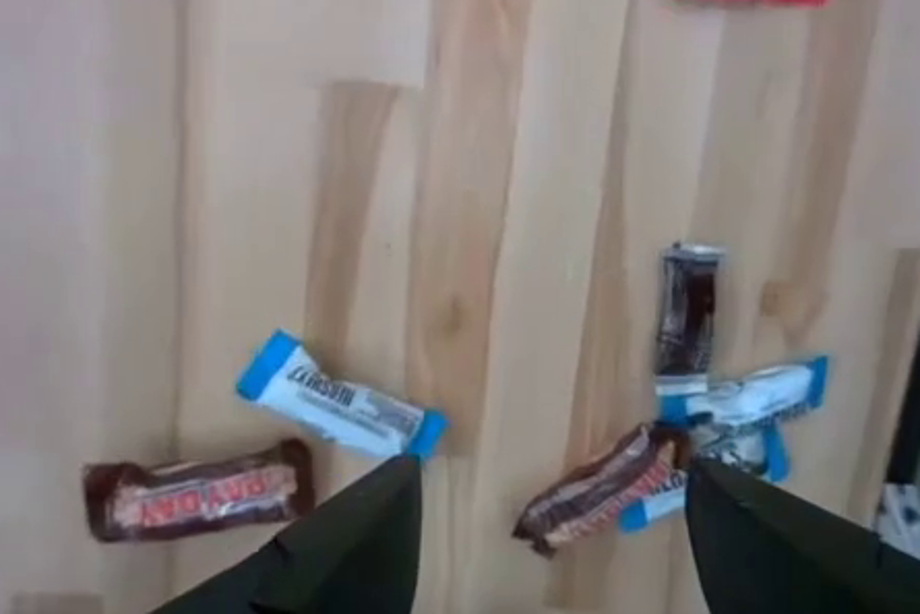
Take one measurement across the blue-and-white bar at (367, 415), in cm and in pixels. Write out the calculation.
Real size ~ 9.1 cm
Edges: (253, 359), (434, 449)
Size in the image = sqrt((434 - 253)**2 + (449 - 359)**2) = 202 px
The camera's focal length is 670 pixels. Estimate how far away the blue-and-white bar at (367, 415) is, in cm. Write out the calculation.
Depth = focal length * real size / size in the image = 670 * 9.1 / 202 = 30.2 cm
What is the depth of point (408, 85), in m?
0.29
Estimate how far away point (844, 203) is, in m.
0.34
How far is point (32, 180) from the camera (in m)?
0.27
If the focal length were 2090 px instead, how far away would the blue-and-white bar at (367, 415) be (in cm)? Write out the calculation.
Depth = focal length * real size / size in the image = 2090 * 9.1 / 202 = 94.2 cm
